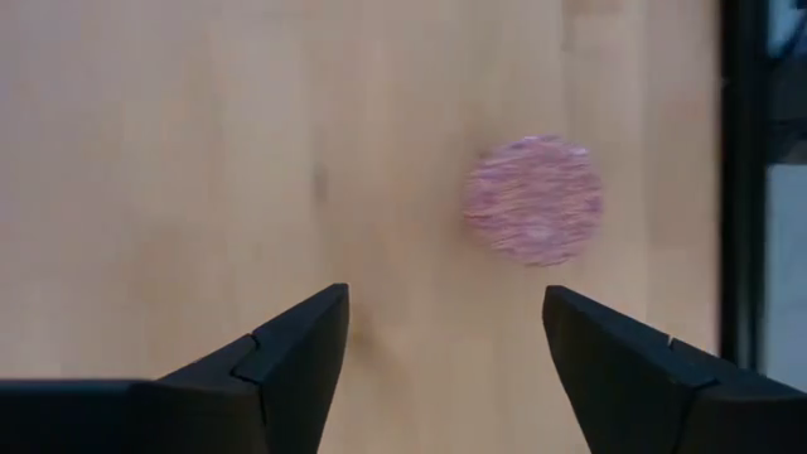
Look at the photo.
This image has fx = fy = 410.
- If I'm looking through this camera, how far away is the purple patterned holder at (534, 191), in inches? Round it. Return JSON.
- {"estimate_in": 7}
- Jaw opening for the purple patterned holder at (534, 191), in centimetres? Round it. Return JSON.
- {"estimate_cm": 6}
